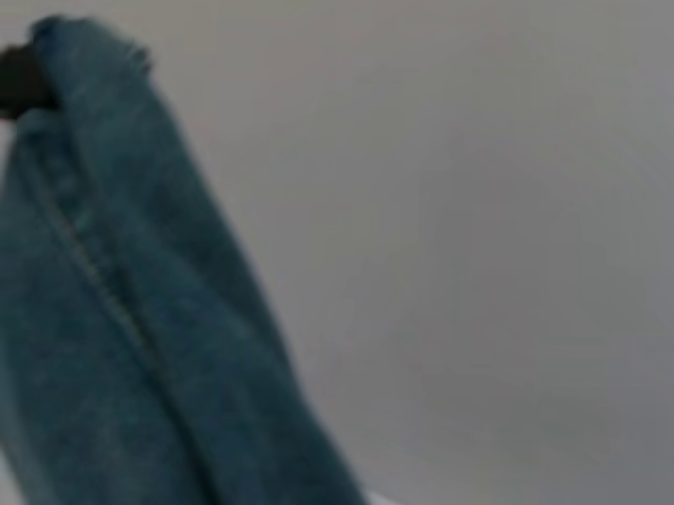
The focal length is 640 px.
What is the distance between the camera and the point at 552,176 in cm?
32.0

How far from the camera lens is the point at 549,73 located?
1.019ft

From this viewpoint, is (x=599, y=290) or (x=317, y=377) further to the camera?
(x=317, y=377)

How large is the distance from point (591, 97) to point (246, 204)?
233mm

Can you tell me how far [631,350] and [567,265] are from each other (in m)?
0.051

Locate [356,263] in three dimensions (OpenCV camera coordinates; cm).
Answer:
(0.8, 0.6, 40.0)

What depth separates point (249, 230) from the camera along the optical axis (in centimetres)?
44.6

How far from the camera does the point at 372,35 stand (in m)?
0.358

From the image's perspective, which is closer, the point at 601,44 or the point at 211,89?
the point at 601,44

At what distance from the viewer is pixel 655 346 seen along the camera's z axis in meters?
0.309

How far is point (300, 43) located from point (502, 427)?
25.5 cm

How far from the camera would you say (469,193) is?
34.7 cm

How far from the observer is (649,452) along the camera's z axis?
0.327 metres

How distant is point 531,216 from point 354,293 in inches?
4.94

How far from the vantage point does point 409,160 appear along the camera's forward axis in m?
0.363

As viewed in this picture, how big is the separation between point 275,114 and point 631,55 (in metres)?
0.210

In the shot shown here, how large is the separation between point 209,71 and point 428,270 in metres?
0.202

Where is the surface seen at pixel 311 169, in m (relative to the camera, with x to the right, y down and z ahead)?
(-0.021, -0.054, 0.404)

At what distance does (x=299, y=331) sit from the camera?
0.440 meters

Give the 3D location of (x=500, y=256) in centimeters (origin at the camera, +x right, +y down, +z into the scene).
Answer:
(8.4, 0.1, 34.4)
